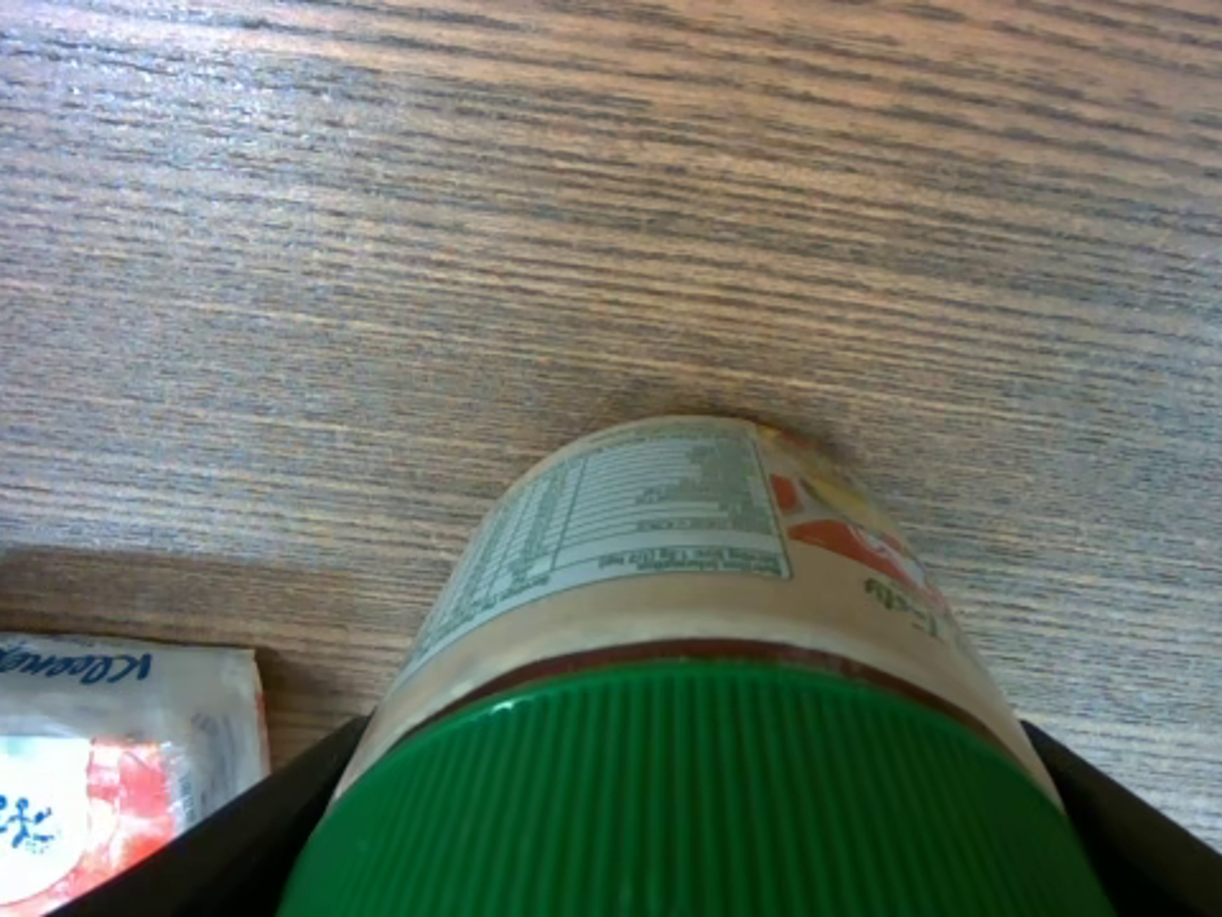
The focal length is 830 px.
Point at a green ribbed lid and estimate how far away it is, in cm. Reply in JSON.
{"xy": [668, 788], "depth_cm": 5.2}
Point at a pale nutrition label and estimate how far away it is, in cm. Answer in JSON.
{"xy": [653, 505], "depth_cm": 8.4}
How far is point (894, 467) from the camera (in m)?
0.12
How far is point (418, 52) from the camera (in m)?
0.10
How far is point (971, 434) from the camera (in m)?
0.12
